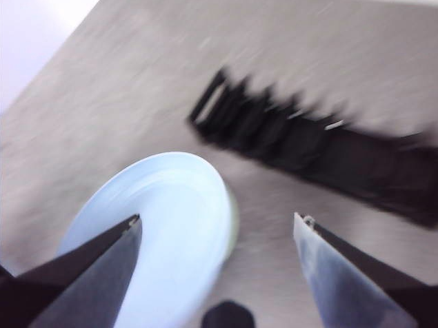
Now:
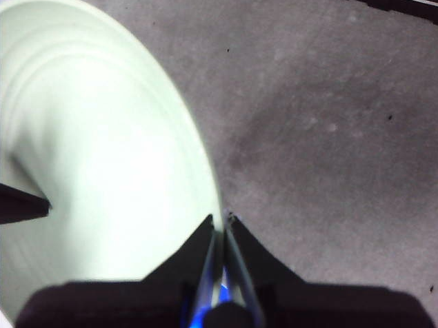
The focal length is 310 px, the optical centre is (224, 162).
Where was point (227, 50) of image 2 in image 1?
hidden
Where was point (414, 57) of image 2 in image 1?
[289, 197]
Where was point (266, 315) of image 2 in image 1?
on the gripper
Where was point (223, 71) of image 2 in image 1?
hidden
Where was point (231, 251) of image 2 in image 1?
on the gripper
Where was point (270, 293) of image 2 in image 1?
on the gripper
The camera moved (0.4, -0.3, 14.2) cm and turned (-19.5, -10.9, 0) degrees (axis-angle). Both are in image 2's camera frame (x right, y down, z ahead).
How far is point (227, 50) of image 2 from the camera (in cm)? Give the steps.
In image 1: hidden, so can't triangulate
Depth by eye: about 40.9 cm
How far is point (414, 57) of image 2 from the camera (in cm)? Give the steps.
In image 1: (289, 197)
Lens distortion: small
Corrected for the turn = (289, 197) rotated by (19.5, 10.9, 0) degrees = (357, 89)
Shift in x = 357 - 414 = -57 px
Pixels from centre = 357 - 224 = 133 px
Depth = (focal length * move right - pixels from centre * move ahead) / shift = (310 * 0.4 - 133 * 14.2) / (-57) = (124 - 1888.6) / (-57) = -1764.6 / (-57) = 31.0 cm
